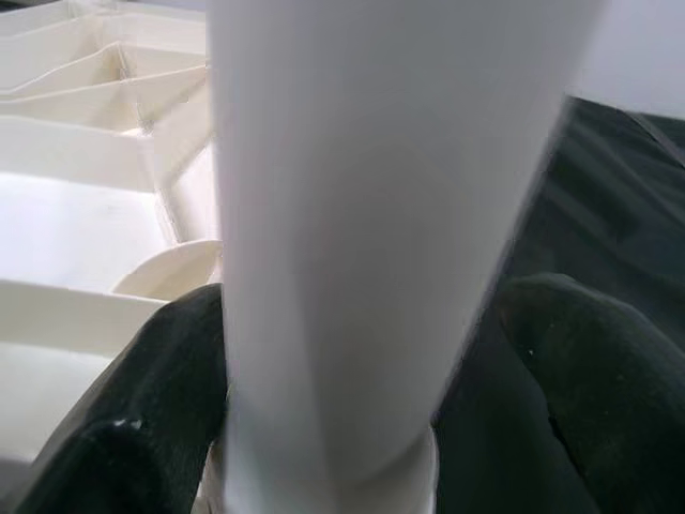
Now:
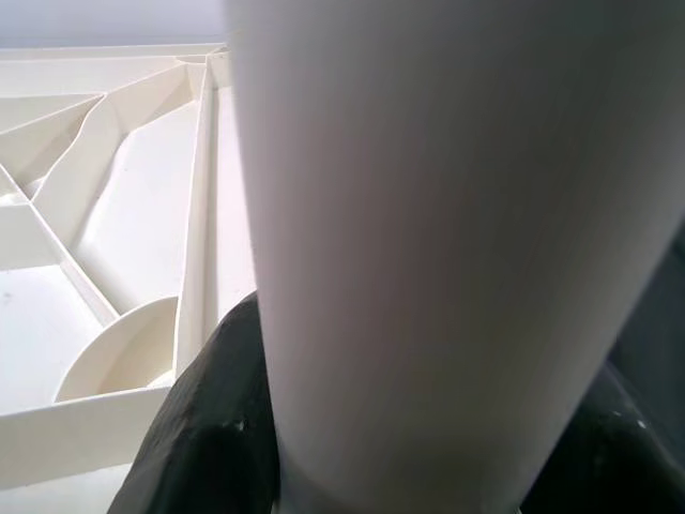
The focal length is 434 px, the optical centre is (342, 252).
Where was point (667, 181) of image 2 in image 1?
[411, 238]
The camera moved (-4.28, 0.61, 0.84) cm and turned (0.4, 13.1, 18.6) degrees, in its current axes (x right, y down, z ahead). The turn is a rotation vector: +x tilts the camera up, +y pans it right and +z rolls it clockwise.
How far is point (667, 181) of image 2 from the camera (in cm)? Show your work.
In image 1: (411, 238)
Lens distortion: small
Corrected for the turn = (411, 238) rotated by (-0.4, -13.1, -18.6) degrees = (305, 236)
Parallax in x = 305 - 667 = -362 px
Pixels from centre = 305 - 342 = -37 px
Depth = (focal length × move right - pixels from centre × move ahead) / parallax = (434 × (-4.28) - (-37) × 0.84) / (-362) = (-1857.52 - (-31.08)) / (-362) = -1826.44 / (-362) = 5.0 cm
